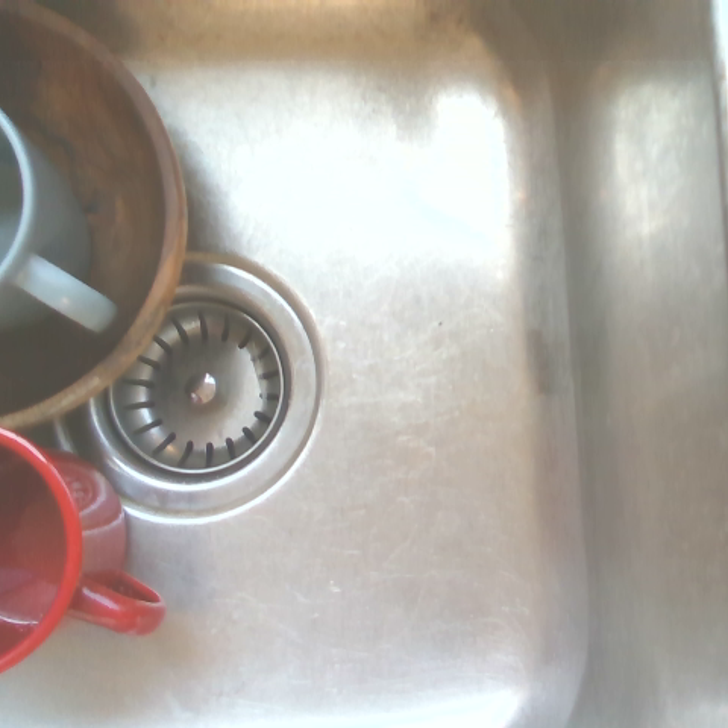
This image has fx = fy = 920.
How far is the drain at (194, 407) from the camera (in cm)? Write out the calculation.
Actual size: about 7.2 cm
Endpoints: (152, 463), (259, 325)
Apparent size = sqrt((259 - 152)^2 + (463 - 325)^2) = 175 px
Depth = focal length * actual size / apparent size = 920 * 7.2 / 175 = 37.9 cm
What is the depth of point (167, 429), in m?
0.386
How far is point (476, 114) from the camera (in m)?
0.395
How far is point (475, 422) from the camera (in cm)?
38.5
